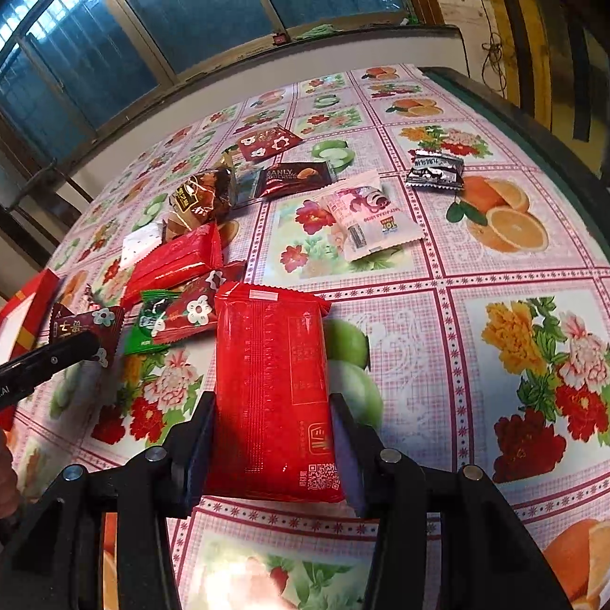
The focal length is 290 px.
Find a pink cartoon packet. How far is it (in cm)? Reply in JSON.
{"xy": [372, 221], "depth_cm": 15.8}
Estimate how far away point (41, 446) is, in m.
0.194
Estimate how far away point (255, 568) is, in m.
0.093
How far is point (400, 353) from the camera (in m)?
0.129
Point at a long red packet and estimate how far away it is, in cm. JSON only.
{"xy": [273, 450], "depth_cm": 10.1}
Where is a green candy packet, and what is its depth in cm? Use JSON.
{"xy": [156, 301], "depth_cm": 20.3}
